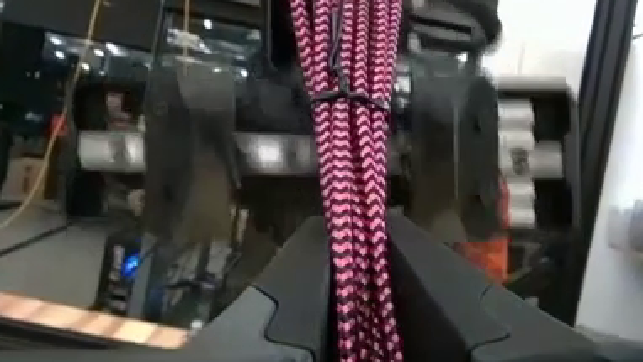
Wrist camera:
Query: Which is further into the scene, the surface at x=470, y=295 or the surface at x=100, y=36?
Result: surface at x=100, y=36
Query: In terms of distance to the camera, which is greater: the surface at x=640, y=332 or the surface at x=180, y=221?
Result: surface at x=640, y=332
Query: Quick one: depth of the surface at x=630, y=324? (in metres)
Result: 3.75
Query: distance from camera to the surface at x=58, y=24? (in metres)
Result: 4.33
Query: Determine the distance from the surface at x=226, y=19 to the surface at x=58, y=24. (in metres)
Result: 1.38
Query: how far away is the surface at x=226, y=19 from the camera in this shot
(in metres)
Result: 4.51
